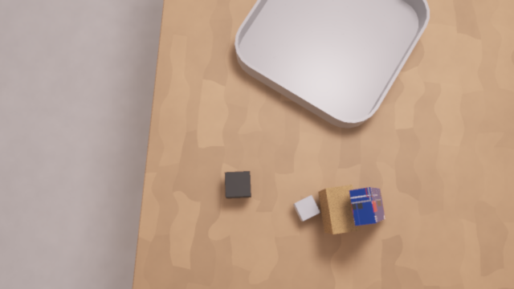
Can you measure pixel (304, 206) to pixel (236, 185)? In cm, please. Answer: 10.5 centimetres
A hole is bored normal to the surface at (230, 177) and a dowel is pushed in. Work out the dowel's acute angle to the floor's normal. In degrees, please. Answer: 0 degrees
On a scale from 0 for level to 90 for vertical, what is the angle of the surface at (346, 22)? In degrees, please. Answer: 0 degrees
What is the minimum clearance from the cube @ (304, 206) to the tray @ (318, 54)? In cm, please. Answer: 11.9 centimetres
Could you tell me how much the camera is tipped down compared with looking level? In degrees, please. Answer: 80 degrees
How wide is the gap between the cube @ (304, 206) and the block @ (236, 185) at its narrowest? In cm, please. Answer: 6.4 centimetres
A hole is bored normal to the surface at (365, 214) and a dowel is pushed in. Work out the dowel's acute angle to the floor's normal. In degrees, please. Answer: 22 degrees
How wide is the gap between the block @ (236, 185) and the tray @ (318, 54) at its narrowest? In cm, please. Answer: 13.4 centimetres
